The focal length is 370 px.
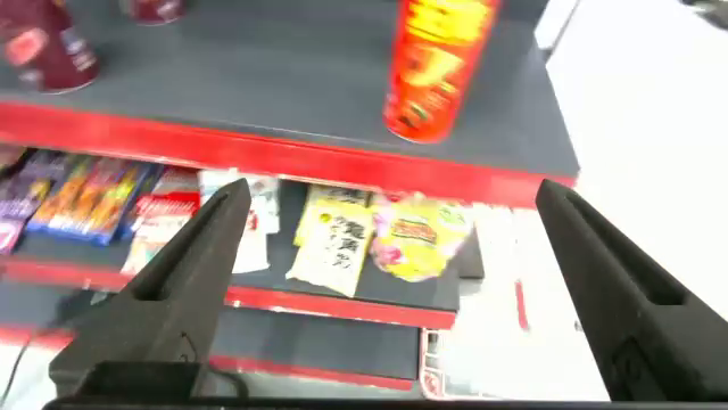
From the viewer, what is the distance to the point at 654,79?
212.7 centimetres

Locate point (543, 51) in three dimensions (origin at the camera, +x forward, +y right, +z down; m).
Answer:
(0.488, 0.244, -0.203)

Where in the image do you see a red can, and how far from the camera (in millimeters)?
(438, 63), 294 millimeters

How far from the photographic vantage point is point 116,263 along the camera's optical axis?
2.293 ft

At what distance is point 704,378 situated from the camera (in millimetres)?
61

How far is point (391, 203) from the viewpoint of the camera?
631 mm

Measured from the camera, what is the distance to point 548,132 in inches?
15.32

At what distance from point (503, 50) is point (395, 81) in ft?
0.767

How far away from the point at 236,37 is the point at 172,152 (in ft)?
0.578

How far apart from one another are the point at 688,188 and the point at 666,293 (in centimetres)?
217.9

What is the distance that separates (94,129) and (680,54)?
317.3 centimetres

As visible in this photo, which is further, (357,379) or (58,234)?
(357,379)

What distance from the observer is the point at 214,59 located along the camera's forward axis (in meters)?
0.416

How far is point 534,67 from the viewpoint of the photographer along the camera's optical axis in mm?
461

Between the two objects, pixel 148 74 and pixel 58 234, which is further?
pixel 58 234

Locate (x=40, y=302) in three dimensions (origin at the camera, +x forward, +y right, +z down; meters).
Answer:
(1.010, -0.864, 0.264)

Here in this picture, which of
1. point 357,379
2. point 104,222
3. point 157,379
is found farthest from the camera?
point 357,379

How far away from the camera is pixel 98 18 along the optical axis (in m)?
0.450
